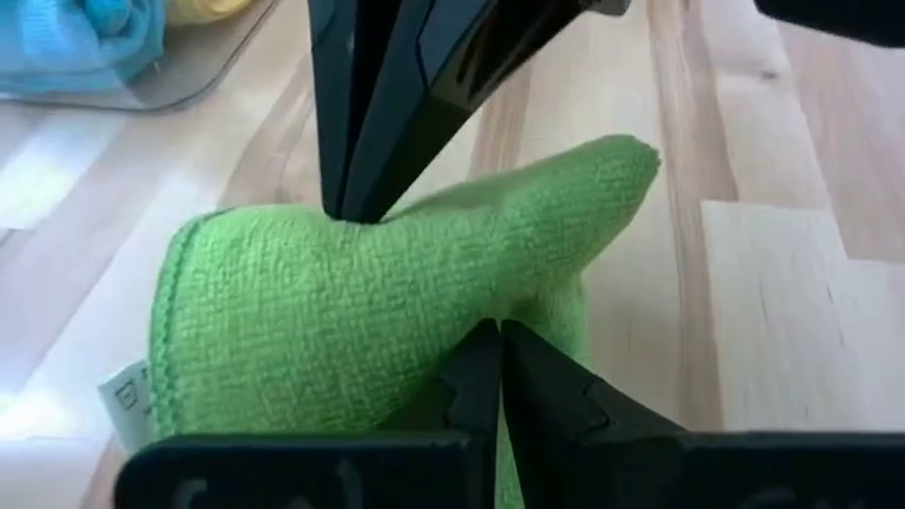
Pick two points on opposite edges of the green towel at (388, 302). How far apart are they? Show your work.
Physical size ≈ 8.7 cm
Edges: (148, 348), (588, 264)
Size in the image = √((588 - 148)² + (348 - 264)²) = 448 px
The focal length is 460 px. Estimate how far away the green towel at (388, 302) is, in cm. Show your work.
Depth = focal length × physical size / size in the image = 460 × 8.7 / 448 = 8.9 cm
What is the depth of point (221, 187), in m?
0.194
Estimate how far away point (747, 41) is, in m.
0.213
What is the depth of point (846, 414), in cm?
12.4
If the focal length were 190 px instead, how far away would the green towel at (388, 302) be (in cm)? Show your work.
Depth = focal length × physical size / size in the image = 190 × 8.7 / 448 = 3.7 cm
